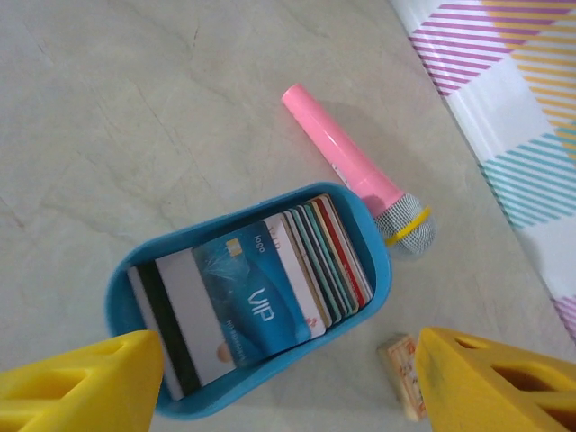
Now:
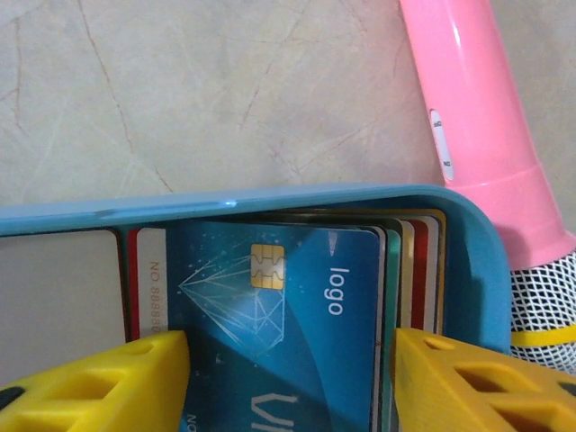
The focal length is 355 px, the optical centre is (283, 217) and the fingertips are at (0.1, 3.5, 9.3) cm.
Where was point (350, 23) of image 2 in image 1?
[288, 143]
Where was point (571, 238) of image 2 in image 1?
[400, 192]
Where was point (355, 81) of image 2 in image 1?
[298, 163]
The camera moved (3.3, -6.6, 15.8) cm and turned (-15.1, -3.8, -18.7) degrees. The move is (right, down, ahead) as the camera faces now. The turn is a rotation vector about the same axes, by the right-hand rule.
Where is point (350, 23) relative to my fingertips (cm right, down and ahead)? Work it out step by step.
In image 1: (288, 143)
Lens distortion: small
Corrected for the turn = (288, 143) rotated by (15.1, 3.8, 18.7) degrees = (355, 49)
Parallax in y = 49 - 23 = 26 px
Pixels from centre = 49 - 217 = -168 px
Depth = (focal length * move down - pixels from centre * move ahead) / parallax = (355 * (-6.6) - (-168) * 15.8) / 26 = (-2343 - (-2654.4)) / 26 = 311.4 / 26 = 12.0 cm
Right of the camera = (x - centre x) * depth / focal length = (350 - 283) * 12.0 / 355 = 2.3 cm
Down from the camera = (y - centre y) * depth / focal length = (23 - 217) * 12.0 / 355 = -6.6 cm
Offset = (right, down, depth) - fingertips = (2.3, -6.6, 12.0) - (0.1, 3.5, 9.3) = (2.2, -10.1, 2.7) cm
Between the fingers? no
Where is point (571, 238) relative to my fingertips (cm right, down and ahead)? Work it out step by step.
In image 1: (400, 192)
Lens distortion: small
Corrected for the turn = (400, 192) rotated by (15.1, 3.8, 18.7) degrees = (450, 140)
Parallax in x = 450 - 571 = -121 px
Pixels from centre = 450 - 283 = 167 px
Depth = (focal length * move right - pixels from centre * move ahead) / parallax = (355 * 3.3 - 167 * 15.8) / (-121) = (1171.5 - 2638.6) / (-121) = -1467.1 / (-121) = 12.1 cm
Right of the camera = (x - centre x) * depth / focal length = (571 - 283) * 12.1 / 355 = 9.8 cm
Down from the camera = (y - centre y) * depth / focal length = (238 - 217) * 12.1 / 355 = 0.7 cm
Offset = (right, down, depth) - fingertips = (9.8, 0.7, 12.1) - (0.1, 3.5, 9.3) = (9.7, -2.8, 2.8) cm
Between the fingers? no
